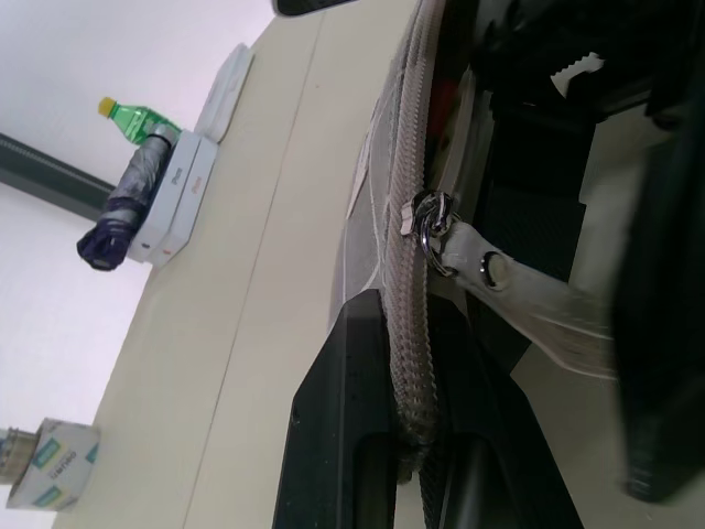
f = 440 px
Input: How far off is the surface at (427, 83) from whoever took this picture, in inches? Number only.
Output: 3.6
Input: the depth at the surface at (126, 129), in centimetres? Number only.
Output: 63.1
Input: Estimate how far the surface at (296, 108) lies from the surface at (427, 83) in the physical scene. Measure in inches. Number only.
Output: 13.5
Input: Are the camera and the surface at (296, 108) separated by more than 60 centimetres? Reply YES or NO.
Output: NO
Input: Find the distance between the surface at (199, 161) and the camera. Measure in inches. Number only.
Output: 23.0
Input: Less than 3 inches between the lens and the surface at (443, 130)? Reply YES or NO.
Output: NO
